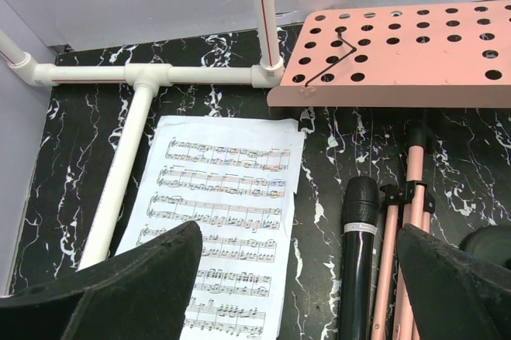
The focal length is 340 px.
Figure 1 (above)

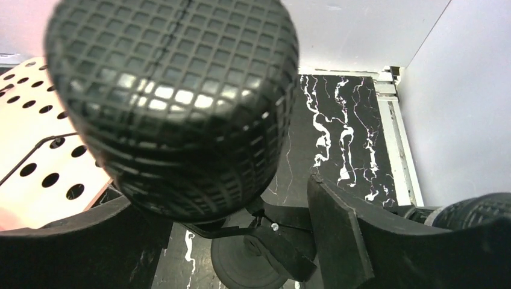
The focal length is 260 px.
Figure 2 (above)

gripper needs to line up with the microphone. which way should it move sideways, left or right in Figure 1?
right

